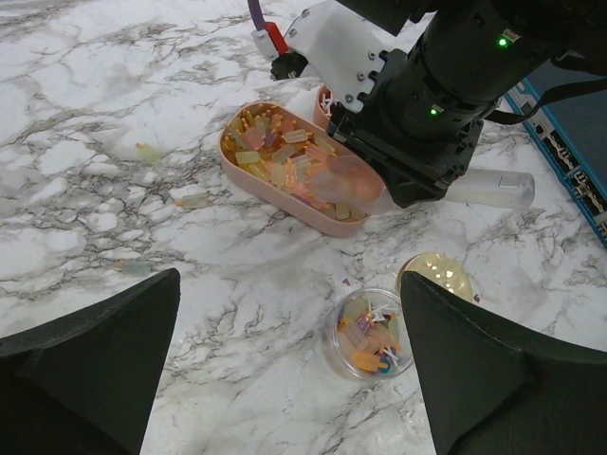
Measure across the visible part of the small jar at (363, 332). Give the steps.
Physical span ≈ 8.4 cm
Opposite edges: (354, 292), (374, 380)
Span in pixels = sqrt((374 - 354)^2 + (380 - 292)^2) = 90 px
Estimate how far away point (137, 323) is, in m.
0.11
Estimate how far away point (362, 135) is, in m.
0.25
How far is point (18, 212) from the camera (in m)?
0.39
